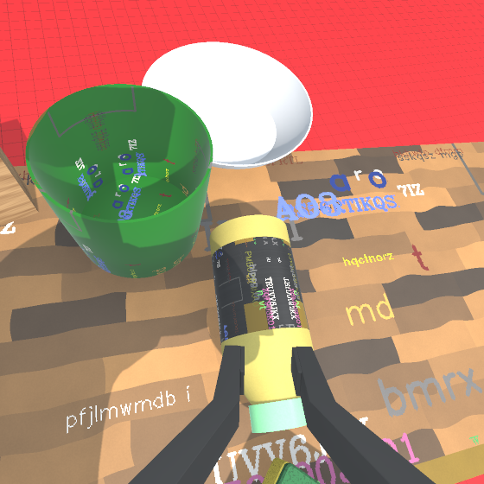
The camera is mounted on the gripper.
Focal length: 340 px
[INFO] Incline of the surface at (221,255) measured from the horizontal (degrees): 58
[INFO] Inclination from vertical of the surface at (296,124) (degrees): 37
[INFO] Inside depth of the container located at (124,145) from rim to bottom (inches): 3.1
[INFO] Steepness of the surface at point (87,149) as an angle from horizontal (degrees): 87
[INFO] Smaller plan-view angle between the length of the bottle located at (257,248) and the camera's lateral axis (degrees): 82
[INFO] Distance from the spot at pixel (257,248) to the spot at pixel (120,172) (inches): 5.1
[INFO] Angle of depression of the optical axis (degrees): 62
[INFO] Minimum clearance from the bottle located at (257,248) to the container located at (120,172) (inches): 0.4
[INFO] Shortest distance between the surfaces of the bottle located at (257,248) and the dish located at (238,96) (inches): 2.0
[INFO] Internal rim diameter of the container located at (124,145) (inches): 3.5
